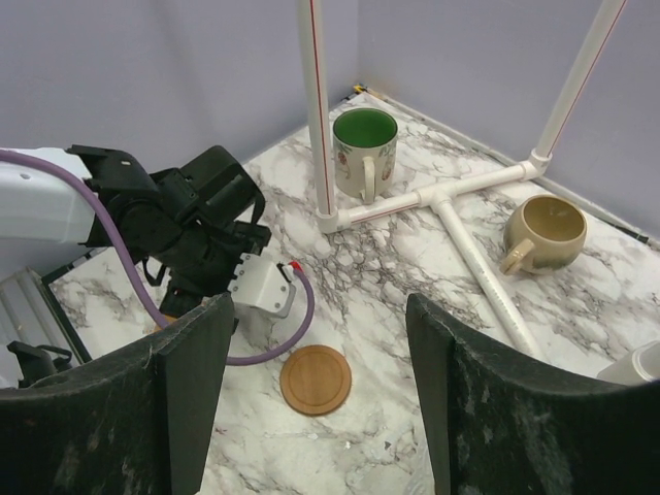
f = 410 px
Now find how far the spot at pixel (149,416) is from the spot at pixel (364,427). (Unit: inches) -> 17.2
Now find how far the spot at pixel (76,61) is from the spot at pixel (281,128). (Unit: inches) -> 15.5
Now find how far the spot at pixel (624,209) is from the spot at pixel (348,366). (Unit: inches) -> 20.1
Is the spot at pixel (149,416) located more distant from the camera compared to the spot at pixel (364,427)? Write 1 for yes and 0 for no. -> 0
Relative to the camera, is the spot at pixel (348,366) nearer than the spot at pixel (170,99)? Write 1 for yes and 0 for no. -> 1
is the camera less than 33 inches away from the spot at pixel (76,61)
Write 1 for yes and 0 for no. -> 1
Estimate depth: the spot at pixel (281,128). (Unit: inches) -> 33.0
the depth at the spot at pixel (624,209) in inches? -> 25.2
